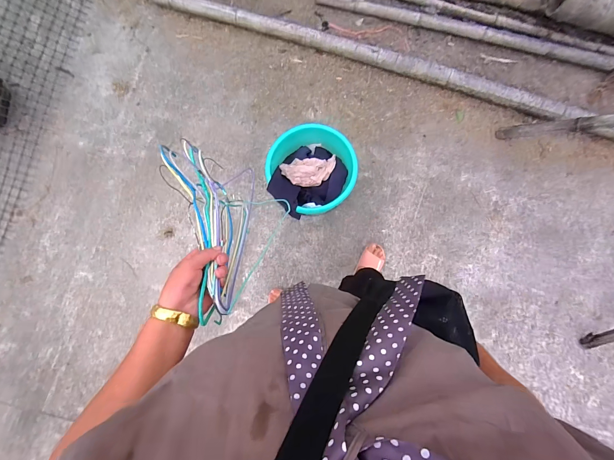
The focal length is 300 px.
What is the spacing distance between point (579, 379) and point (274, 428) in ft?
6.140

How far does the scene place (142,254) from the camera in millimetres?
1445

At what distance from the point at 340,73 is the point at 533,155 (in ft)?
3.555

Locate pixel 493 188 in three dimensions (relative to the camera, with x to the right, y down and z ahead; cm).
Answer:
(93.9, -21.0, 149.3)

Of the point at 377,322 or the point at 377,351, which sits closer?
the point at 377,351

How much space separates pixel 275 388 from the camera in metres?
0.236

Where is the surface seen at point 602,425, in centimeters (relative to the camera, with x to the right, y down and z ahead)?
(137.5, 91.0, 137.7)

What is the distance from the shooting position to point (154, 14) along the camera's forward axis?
1.539 metres

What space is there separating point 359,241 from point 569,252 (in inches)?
41.20

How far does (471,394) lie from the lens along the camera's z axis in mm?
207

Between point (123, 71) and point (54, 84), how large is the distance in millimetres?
332

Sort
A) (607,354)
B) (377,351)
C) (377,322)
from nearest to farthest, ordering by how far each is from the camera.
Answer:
(377,351) → (377,322) → (607,354)

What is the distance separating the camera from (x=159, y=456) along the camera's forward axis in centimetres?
18.6

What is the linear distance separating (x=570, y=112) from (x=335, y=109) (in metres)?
1.169

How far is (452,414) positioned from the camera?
195 mm

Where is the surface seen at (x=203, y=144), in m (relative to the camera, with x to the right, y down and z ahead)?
(-0.515, -0.424, 1.466)

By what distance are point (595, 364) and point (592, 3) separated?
168.9 cm

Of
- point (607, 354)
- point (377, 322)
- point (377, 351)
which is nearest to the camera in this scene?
point (377, 351)

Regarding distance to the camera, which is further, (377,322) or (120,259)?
(120,259)

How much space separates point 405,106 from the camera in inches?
60.05

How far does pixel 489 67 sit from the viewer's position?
159.9cm

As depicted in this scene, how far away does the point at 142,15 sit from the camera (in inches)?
60.54
